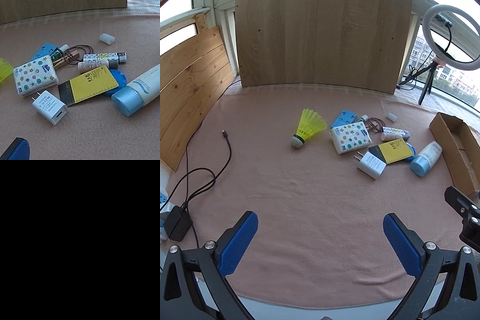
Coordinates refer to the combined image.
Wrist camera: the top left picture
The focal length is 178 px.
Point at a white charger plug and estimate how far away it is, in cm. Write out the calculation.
Pixel: (51, 107)
Edge pixels: (42, 116), (57, 98)
Apparent size = √((57 − 42)² + (116 − 98)²) = 23 px
Real size ≈ 3.6 cm
Distance = focal length × real size / apparent size = 178 × 3.6 / 23 = 27.9 cm
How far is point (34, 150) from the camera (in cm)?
24.5
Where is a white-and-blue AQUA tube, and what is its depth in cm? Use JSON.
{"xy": [148, 86], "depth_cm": 26.4}
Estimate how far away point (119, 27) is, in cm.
40.5
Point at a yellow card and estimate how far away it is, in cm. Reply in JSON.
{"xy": [93, 88], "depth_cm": 29.1}
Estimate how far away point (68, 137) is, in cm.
25.6
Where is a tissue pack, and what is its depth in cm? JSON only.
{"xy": [35, 76], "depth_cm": 29.3}
